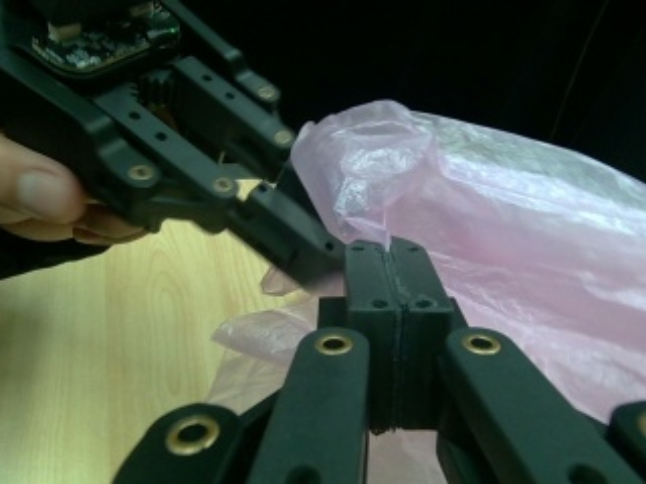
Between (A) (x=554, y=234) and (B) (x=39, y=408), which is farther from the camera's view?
(B) (x=39, y=408)

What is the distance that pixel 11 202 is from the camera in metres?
0.143

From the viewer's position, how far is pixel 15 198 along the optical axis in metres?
0.141

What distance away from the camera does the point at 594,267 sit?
0.464 feet

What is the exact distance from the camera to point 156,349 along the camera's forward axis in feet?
1.139

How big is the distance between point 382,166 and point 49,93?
10.1 cm

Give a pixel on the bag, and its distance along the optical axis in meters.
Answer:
(544, 243), 0.146 meters

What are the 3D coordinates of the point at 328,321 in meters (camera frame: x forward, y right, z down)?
(0.088, 0.001, 0.016)

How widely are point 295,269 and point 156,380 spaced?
238mm

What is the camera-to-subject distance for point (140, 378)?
0.327 meters

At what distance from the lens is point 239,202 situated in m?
0.132

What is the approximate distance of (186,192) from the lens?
5.10 inches

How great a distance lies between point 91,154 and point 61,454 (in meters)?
0.241

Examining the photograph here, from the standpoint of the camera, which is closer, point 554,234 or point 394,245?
point 394,245

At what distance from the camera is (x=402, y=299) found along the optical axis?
8.2 cm

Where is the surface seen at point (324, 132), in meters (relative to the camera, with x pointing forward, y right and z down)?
(0.163, 0.001, -0.041)

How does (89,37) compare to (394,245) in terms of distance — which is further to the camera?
(89,37)

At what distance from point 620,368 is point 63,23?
0.650 feet
